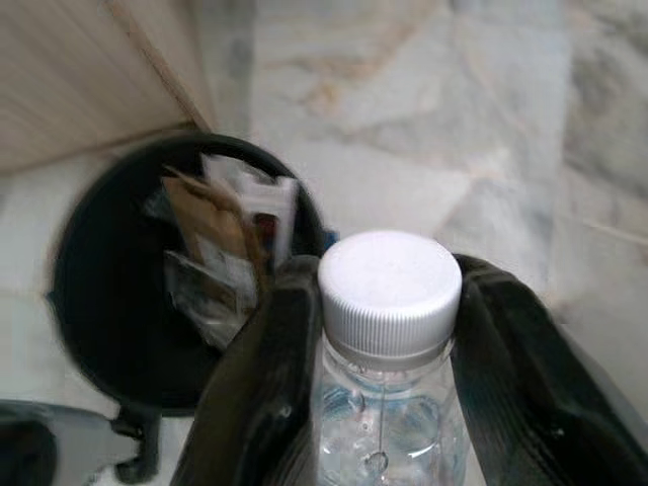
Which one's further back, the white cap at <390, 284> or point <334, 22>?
point <334, 22>
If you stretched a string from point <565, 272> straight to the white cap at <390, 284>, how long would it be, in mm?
703 mm
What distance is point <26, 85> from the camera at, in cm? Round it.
50 cm
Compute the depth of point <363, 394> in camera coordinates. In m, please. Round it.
0.09 m
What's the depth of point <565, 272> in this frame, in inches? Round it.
26 in
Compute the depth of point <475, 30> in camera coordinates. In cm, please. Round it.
80 cm
